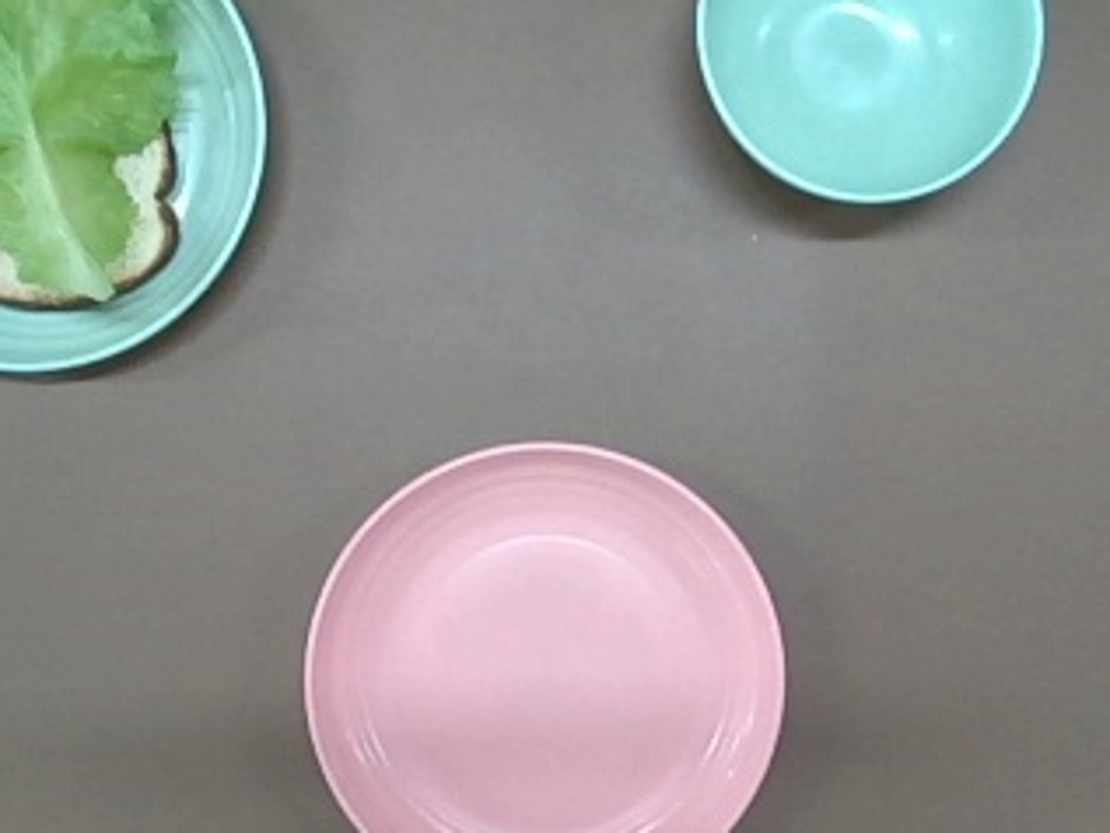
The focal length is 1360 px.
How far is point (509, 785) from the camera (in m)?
0.577
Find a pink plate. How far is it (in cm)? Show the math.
Location: (540, 659)
Edge pixels: (306, 680), (782, 680)
Size in pixels = 782 − 306 = 476 px
Actual size ≈ 19.6 cm
Distance from the camera = focal length × actual size ÷ size in pixels = 1360 × 19.6 ÷ 476 = 56.0 cm
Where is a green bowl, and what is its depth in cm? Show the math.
Location: (870, 15)
Edge pixels: (698, 28), (1041, 28)
Size in pixels = 1041 − 698 = 343 px
Actual size ≈ 13.4 cm
Distance from the camera = focal length × actual size ÷ size in pixels = 1360 × 13.4 ÷ 343 = 53.1 cm
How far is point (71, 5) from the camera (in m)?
0.542
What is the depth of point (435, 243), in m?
0.574
